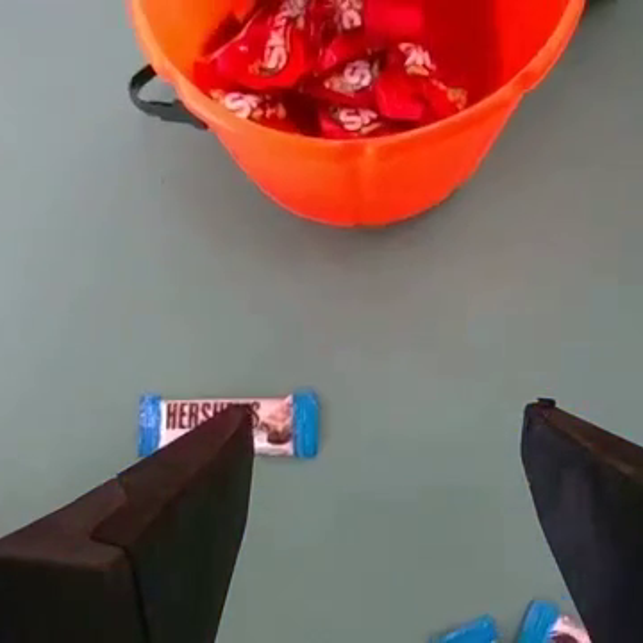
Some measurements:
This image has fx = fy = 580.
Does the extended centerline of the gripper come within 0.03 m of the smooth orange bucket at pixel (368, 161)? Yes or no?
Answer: No
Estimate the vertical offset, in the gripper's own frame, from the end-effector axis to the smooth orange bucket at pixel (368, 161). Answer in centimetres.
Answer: Up 4.1 cm
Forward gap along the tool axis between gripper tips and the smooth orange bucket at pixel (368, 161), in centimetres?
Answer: 11.3 cm
